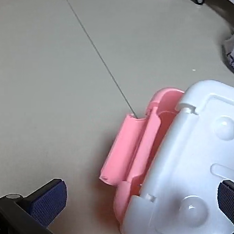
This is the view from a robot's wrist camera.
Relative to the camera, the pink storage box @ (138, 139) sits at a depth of 295mm.
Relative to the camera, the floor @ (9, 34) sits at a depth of 572mm.
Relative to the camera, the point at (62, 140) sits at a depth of 430mm.
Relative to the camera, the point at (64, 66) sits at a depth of 532mm.
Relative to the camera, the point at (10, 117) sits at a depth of 438mm.
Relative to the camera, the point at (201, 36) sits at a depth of 692mm.
